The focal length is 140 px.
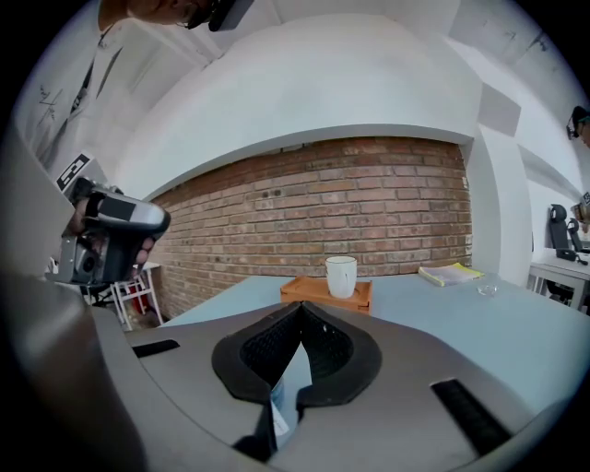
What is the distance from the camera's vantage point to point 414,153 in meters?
0.502

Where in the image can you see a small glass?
(486, 288)

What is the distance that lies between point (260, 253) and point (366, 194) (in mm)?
603

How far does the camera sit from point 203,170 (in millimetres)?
737

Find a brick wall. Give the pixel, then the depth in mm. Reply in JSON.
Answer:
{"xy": [323, 213], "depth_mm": 638}

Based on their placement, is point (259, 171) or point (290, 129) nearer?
point (290, 129)

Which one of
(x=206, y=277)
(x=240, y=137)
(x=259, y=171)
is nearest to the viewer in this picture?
(x=240, y=137)

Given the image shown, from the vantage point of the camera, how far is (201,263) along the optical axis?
2.840 feet

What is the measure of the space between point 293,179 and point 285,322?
0.671 m

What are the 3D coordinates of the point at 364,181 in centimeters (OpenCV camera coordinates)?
(30.2, -24.5, 58.0)

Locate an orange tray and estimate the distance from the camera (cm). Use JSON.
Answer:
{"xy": [313, 291], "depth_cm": 35.1}

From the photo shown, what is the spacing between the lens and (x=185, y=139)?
701 millimetres

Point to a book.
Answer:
(449, 272)

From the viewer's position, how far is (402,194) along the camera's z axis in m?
0.537

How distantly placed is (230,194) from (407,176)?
3.137 ft

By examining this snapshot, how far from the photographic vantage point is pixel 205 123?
64.6 cm

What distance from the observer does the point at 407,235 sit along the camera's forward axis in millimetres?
540

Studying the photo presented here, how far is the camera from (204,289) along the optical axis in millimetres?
878

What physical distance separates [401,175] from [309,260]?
599 mm

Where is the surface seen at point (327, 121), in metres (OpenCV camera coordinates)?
(0.122, -0.473, 0.480)
